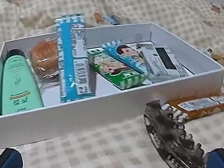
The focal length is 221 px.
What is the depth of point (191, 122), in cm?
20.0
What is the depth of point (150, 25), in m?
0.387
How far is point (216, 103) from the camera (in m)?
0.217
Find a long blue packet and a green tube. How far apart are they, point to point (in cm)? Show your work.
Long blue packet: pixel (72, 58), depth ≈ 25.1 cm
Green tube: pixel (17, 85), depth ≈ 24.6 cm
Difference across the image ≈ 7.4 cm
Depth difference = 25.1 − 24.6 = 0.5 cm
Total distance = √(difference across the image² + depth difference²) = √(7.4² + 0.5²) = 7.4 cm
